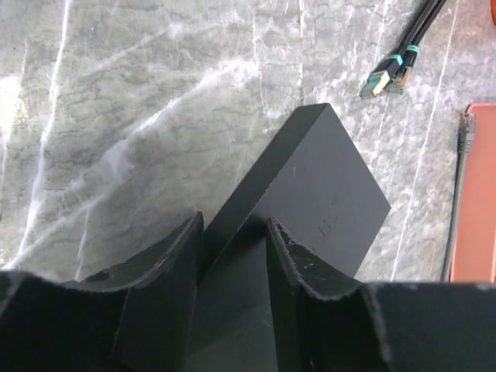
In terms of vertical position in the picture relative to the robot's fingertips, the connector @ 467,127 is further up.
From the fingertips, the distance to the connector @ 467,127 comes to 30 cm.
